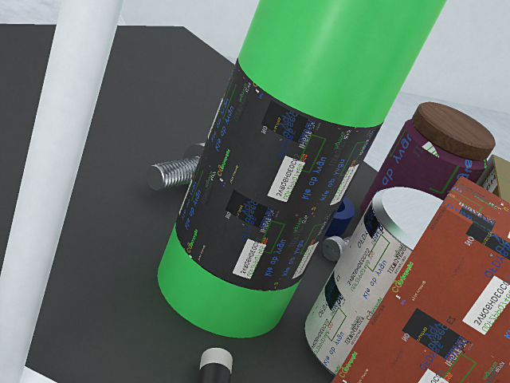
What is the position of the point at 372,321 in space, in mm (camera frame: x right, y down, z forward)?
(49, 54, 283)

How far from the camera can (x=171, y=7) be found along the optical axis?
9.631ft

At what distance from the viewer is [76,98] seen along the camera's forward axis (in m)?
0.232

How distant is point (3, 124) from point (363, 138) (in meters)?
0.298

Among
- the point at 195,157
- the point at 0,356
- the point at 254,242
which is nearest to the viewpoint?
the point at 0,356

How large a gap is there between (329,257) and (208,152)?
0.587ft

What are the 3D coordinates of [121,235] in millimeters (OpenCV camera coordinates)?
(-90, 30, 456)

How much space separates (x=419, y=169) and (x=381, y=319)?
27.9cm

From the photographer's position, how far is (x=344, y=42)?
0.315 m

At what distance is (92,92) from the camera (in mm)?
234

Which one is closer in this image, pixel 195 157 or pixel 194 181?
pixel 194 181

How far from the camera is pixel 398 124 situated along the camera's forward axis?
3263mm

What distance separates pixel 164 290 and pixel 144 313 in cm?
2.3

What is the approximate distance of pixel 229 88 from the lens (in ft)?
1.201

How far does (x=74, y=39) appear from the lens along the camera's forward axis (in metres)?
0.220

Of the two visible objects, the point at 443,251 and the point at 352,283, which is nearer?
the point at 443,251

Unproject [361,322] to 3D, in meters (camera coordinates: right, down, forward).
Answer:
(0.062, 0.076, 0.393)

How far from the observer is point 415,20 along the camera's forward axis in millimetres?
317

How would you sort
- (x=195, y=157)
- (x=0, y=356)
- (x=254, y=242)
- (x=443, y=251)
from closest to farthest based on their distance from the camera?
(x=443, y=251) → (x=0, y=356) → (x=254, y=242) → (x=195, y=157)

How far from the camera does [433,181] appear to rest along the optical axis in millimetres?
537

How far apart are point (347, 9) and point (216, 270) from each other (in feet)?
0.545

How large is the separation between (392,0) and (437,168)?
0.822 feet

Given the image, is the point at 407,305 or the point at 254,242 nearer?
the point at 407,305
